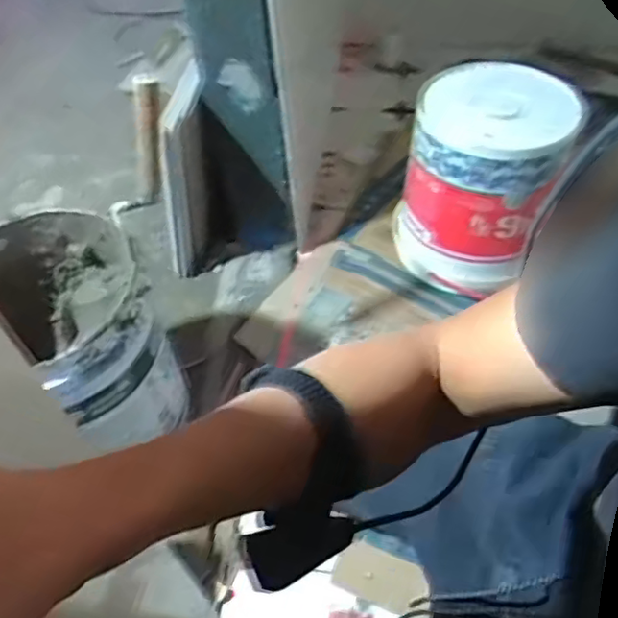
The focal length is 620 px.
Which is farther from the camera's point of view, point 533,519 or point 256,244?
point 256,244

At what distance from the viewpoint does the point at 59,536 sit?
0.221 metres

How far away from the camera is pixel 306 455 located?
12.48 inches

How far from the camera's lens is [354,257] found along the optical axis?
1243 millimetres

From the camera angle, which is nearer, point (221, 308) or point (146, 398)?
point (146, 398)

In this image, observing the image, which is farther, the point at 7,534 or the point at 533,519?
the point at 533,519

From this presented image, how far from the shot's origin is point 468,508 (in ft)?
2.213

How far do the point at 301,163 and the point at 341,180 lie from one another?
11.7 centimetres

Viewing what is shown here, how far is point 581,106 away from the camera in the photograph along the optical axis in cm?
106.3

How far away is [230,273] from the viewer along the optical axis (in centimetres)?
126.3

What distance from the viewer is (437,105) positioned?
43.58 inches

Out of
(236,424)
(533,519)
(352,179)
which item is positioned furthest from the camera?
(352,179)

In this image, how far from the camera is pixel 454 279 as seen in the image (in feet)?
3.800

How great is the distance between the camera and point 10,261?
37.48 inches

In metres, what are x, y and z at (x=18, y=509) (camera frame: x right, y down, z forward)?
(-0.103, 0.071, 0.219)

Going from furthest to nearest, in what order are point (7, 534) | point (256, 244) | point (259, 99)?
point (256, 244), point (259, 99), point (7, 534)

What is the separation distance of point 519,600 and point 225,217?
85.3cm

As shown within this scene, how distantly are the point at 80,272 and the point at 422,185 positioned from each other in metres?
0.590

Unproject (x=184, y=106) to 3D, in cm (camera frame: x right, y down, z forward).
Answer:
(-20.9, -34.0, 104.0)

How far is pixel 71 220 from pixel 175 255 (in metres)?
0.367

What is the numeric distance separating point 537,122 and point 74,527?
1080mm

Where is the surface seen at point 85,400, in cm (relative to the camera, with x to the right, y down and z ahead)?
(-29.0, 11.9, 80.1)

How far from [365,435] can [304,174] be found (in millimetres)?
1114
